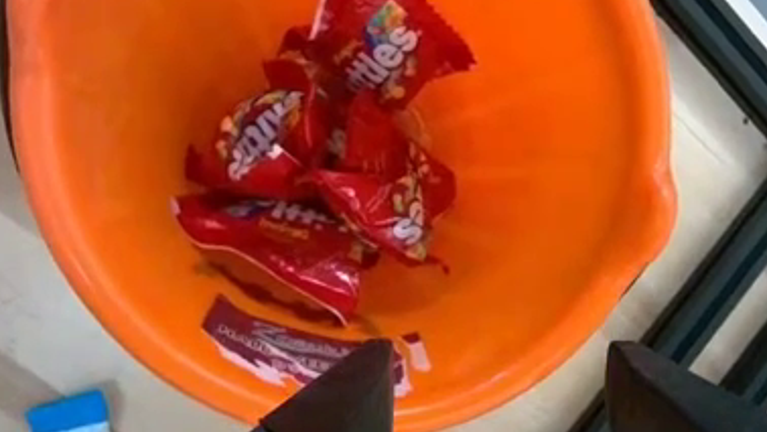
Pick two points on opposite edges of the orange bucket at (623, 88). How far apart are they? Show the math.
Actual size ≈ 16.3 cm
Edges: (21, 172), (672, 172)
Size in pixels = 672 - 21 = 651 px
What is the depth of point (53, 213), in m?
0.15
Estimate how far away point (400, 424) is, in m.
0.18
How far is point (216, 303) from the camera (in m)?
0.20
